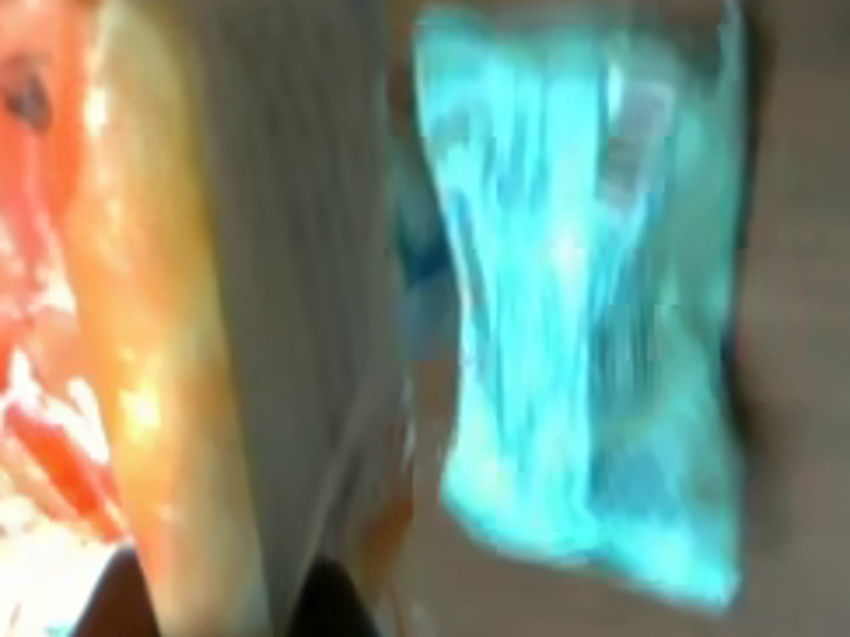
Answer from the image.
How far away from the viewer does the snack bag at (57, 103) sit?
Close to 6.7 centimeters.
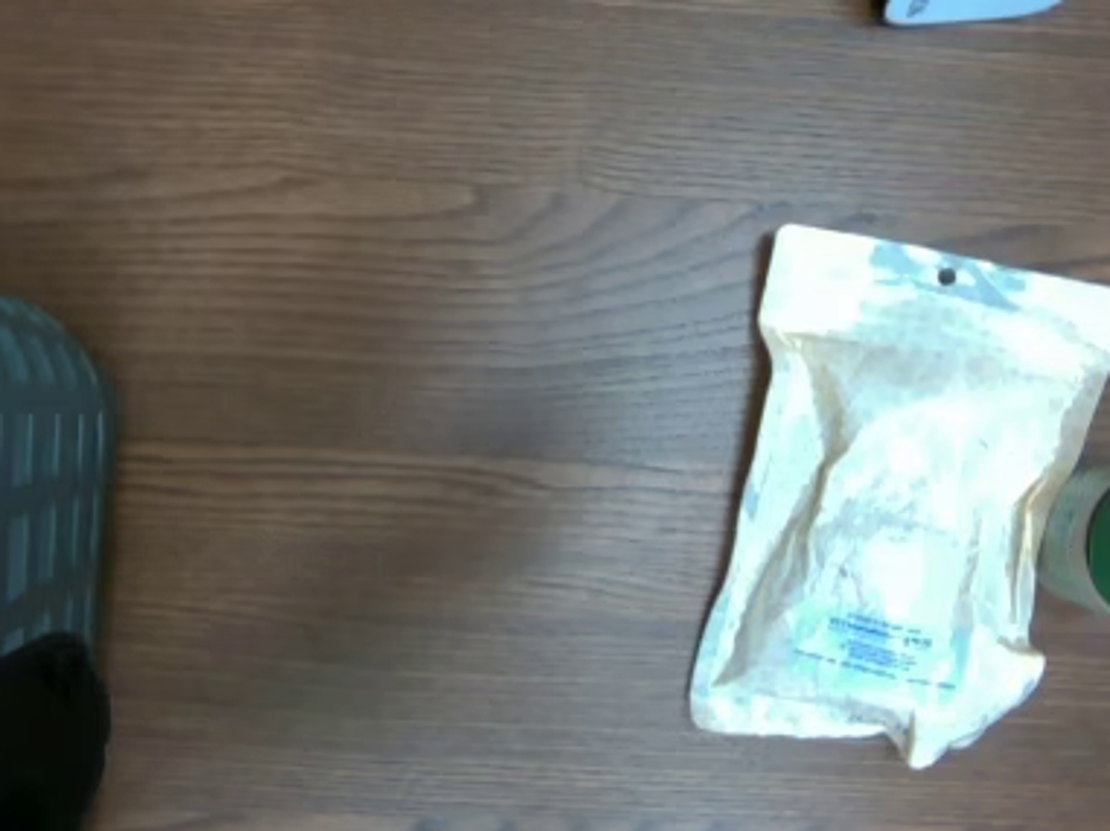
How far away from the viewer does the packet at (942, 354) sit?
Close to 41.9 centimeters.
